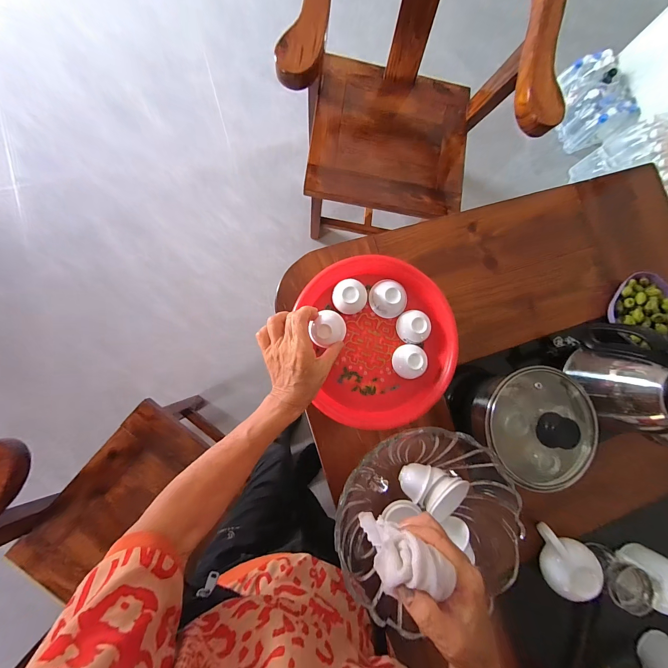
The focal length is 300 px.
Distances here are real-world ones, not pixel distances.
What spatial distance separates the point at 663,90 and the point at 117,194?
2.14m

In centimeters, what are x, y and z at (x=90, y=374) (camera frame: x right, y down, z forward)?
(-88.5, 14.8, 108.6)

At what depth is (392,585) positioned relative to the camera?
0.25m

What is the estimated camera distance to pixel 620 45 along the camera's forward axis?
125.2 cm

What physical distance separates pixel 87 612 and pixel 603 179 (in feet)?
2.90

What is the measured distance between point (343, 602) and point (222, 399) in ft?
2.81

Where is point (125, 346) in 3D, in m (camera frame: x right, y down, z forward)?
(-0.779, 0.047, 1.119)

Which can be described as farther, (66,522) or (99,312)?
(99,312)

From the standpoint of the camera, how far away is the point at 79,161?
3.800 feet

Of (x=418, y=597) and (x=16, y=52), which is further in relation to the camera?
(x=16, y=52)

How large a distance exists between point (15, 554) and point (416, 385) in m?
0.95

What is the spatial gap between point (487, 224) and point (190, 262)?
106.5cm

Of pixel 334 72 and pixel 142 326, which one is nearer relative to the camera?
pixel 334 72

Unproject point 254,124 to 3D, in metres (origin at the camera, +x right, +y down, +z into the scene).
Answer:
(-0.337, -0.886, 1.259)

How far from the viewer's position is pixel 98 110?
47.41 inches

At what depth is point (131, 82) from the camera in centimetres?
122.9

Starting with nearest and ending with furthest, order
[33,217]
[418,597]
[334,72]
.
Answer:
[418,597], [334,72], [33,217]

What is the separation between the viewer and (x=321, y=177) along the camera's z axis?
2.818ft

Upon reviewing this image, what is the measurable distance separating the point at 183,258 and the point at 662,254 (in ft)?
4.45

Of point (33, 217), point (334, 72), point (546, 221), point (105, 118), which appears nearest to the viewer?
point (546, 221)

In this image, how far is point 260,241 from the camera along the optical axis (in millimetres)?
1189

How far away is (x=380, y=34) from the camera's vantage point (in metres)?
1.32

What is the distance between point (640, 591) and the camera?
1.435ft
